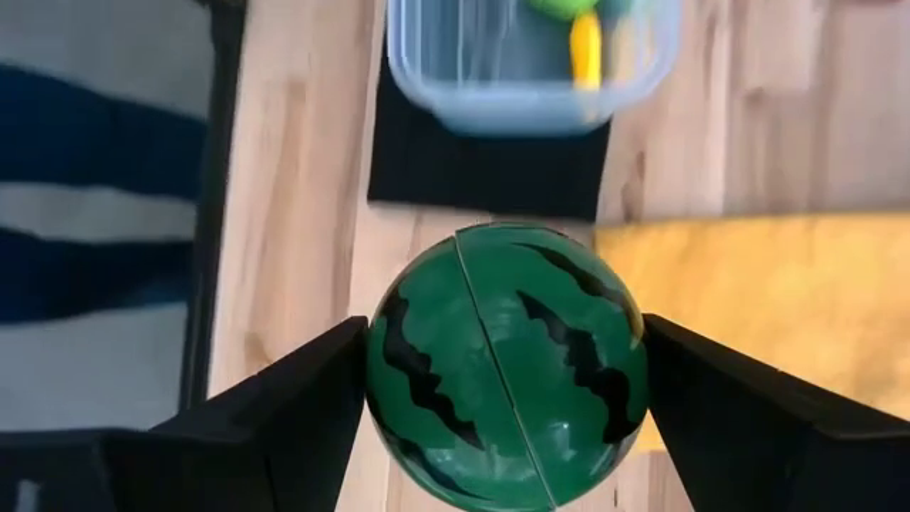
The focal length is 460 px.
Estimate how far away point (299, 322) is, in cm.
29.0
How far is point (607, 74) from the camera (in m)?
0.27
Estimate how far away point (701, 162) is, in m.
0.27
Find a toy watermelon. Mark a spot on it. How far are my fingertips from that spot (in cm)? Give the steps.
Where the fingertips would meet: pixel (510, 336), depth: about 10.9 cm
Toy watermelon: pixel (506, 361), depth: about 7.9 cm
Forward = object depth - fingertip depth = 7.9 - 10.9 = -3.0 cm
Right of the fingertips: about -0.3 cm
Down from the fingertips: about -0.1 cm
Distance = sqrt(forward^2 + right^2 + down^2) = sqrt((-3.0)^2 + (-0.3)^2 + (-0.1)^2) = 3.0 cm
